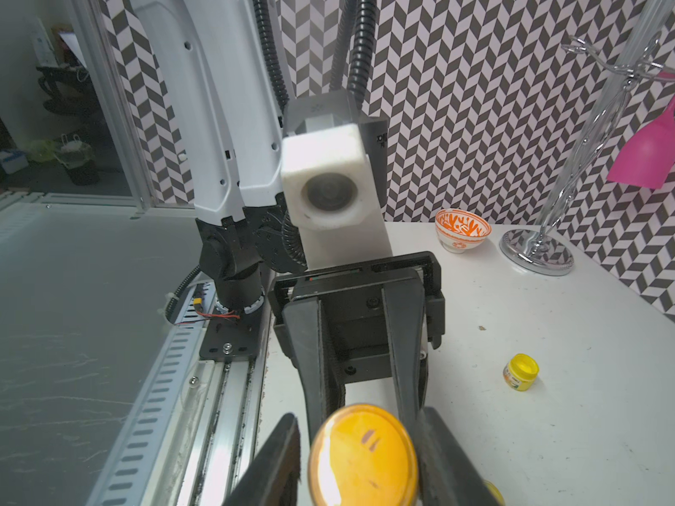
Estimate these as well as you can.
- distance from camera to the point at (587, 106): 62.7 cm
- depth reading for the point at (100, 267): 47.3 cm
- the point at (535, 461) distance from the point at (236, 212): 41.8 cm
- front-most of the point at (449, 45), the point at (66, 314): The point at (66, 314)
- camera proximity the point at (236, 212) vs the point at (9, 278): The point at (236, 212)
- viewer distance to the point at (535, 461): 29.7 cm
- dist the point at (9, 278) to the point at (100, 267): 11.2 cm
